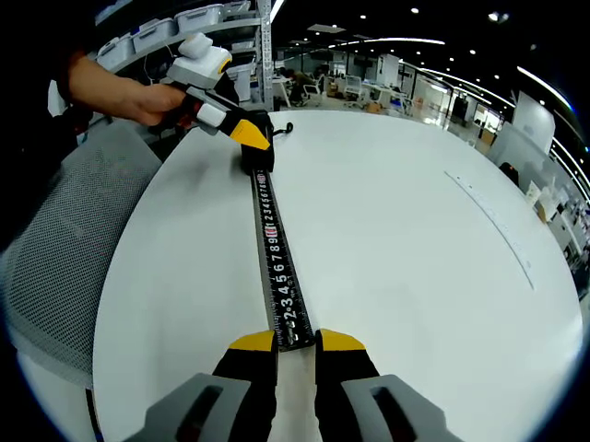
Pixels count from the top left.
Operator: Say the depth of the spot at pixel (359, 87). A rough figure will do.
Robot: About 3.48 m.
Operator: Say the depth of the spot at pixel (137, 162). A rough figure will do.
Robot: About 0.27 m.
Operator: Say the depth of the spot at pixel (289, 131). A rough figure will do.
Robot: About 0.39 m.
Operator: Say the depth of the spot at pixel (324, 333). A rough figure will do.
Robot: About 0.10 m.
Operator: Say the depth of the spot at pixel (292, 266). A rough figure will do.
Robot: About 0.15 m.
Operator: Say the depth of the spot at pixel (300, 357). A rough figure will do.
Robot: About 0.11 m.
